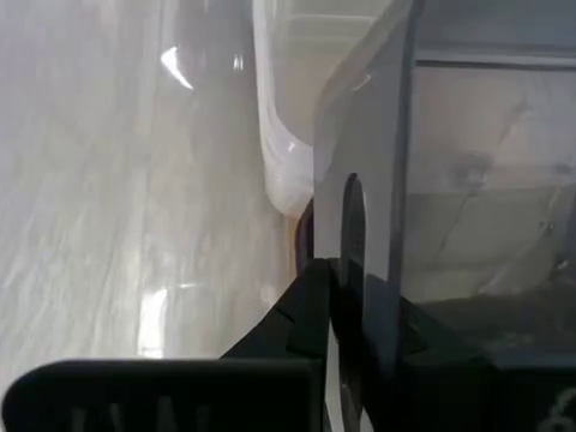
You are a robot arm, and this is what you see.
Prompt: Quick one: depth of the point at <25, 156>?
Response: About 0.30 m

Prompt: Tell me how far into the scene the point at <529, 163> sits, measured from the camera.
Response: About 0.19 m

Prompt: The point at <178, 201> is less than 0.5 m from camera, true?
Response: Yes

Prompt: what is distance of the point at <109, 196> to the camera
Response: About 0.30 m

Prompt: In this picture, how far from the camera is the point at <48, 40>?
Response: About 0.33 m

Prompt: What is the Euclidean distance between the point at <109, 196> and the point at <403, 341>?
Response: About 0.28 m

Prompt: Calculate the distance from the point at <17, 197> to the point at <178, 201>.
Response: About 0.11 m

